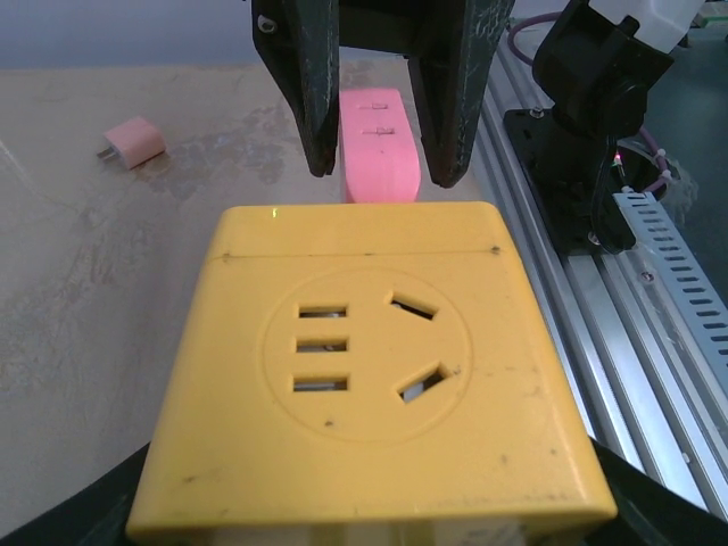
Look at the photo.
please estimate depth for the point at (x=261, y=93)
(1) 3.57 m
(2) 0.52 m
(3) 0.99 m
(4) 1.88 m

2

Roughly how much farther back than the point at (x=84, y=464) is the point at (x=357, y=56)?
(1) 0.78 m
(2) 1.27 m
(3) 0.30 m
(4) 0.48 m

3

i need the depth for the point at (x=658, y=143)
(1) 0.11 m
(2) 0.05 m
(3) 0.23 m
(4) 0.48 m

4

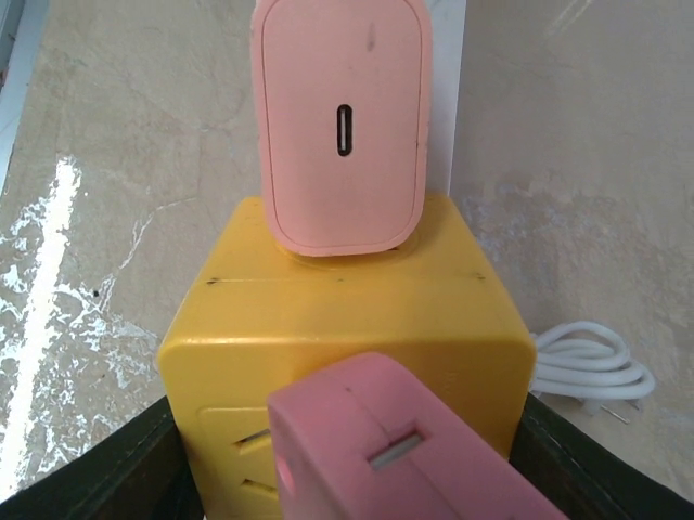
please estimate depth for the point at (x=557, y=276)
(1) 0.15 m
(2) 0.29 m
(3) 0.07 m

2

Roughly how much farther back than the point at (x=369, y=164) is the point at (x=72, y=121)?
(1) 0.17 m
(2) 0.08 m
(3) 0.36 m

1

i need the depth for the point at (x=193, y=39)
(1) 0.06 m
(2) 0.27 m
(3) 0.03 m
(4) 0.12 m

2

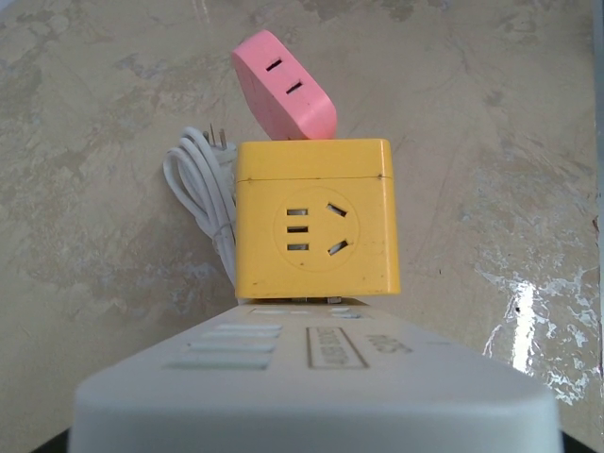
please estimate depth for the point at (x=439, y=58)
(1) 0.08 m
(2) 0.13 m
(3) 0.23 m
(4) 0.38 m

4

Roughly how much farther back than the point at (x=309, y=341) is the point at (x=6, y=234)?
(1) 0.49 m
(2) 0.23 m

2

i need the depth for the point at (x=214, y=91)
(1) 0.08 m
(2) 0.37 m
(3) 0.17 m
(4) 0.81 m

2

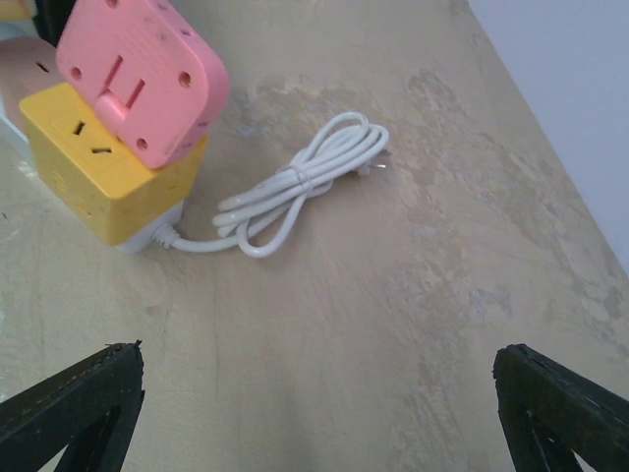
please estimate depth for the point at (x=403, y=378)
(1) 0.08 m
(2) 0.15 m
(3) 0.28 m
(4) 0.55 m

3

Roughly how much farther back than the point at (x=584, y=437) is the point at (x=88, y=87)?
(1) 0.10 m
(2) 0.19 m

1

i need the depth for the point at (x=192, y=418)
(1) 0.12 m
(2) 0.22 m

2

